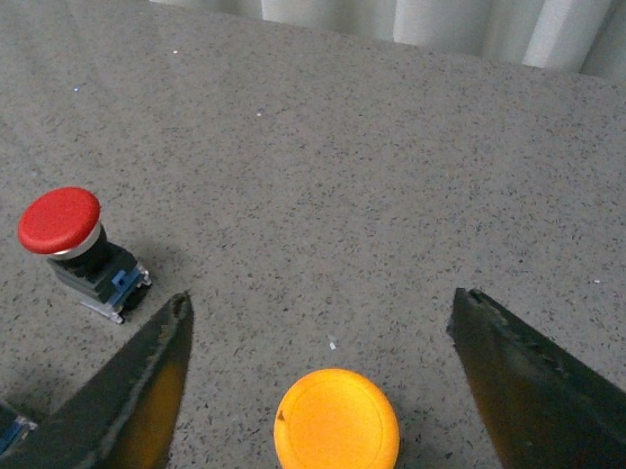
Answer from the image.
* **the yellow button horizontal side vs hand:** right
* **Cam view up-or-down from the gripper axis for the yellow button:** down
* **TCP approach distance the yellow button (centimeters):** 1.1
